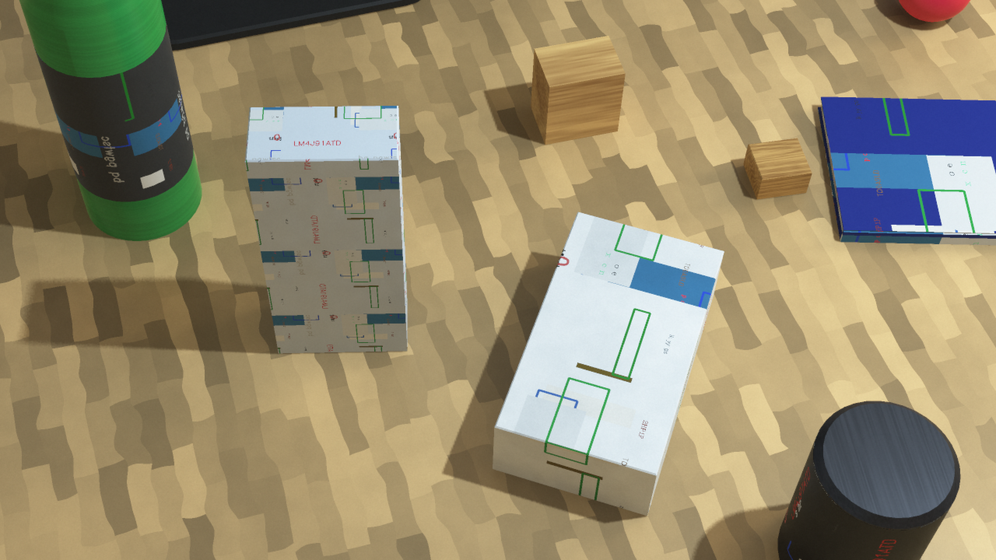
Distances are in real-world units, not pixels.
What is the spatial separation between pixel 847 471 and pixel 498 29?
473mm

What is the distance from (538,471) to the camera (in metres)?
0.831

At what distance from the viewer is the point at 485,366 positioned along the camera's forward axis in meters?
0.889

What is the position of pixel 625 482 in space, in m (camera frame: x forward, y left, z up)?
(0.809, -0.071, -0.113)

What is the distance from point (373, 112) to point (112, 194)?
22.2cm

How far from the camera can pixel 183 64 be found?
1.036 meters

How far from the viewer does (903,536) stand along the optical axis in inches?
28.29

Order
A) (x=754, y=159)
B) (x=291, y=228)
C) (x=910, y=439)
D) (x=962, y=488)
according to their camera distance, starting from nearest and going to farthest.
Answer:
(x=910, y=439) → (x=291, y=228) → (x=962, y=488) → (x=754, y=159)

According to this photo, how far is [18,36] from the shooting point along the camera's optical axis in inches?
41.30

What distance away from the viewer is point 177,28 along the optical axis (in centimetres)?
104.3

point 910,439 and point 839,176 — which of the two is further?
point 839,176

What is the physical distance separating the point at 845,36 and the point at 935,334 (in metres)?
0.267

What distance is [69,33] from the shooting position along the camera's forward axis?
0.793 m

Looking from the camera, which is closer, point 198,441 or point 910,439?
point 910,439

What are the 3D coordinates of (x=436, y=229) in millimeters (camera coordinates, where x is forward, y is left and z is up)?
(952, 40, 33)

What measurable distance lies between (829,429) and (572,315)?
0.585ft

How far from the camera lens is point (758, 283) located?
3.058 ft
